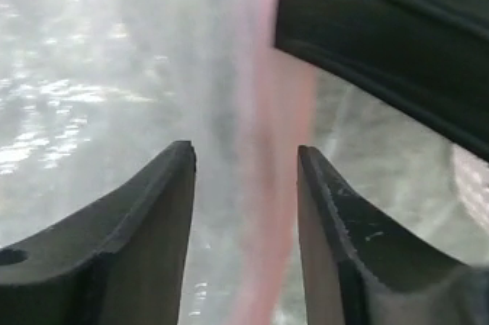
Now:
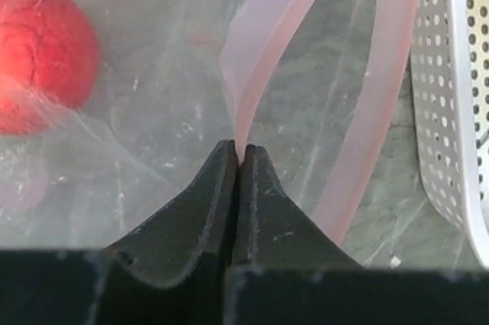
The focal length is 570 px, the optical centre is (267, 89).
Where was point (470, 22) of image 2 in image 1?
out of view
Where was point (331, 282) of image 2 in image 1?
on the gripper
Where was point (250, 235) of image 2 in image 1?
on the gripper
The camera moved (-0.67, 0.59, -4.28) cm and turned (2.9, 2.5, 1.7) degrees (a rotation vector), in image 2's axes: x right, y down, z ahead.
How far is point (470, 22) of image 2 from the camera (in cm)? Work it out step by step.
In image 1: out of view, so can't triangulate
Estimated depth ≈ 38.6 cm
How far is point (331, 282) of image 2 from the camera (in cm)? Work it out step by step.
In image 1: it moves with the camera, so can't triangulate
Estimated depth ≈ 3.2 cm
